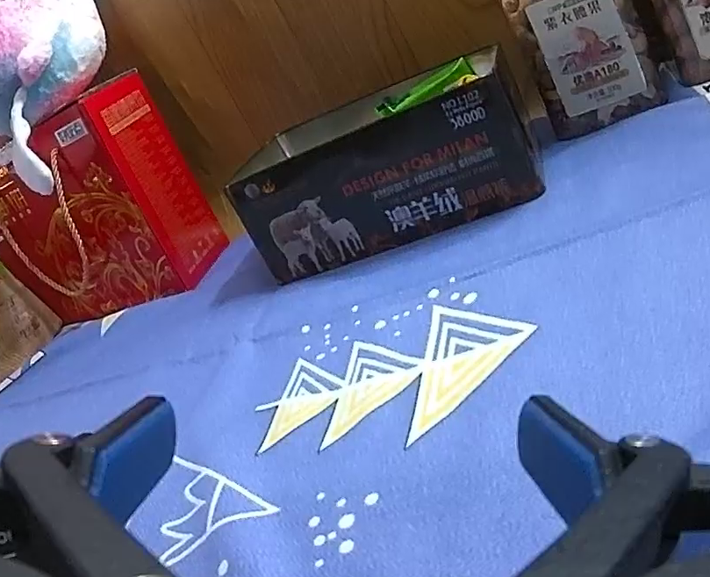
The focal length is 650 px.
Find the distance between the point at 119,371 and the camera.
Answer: 18 inches
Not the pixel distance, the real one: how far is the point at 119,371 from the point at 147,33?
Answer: 13 inches
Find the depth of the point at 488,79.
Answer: 14 inches
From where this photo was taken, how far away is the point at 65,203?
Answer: 20 inches
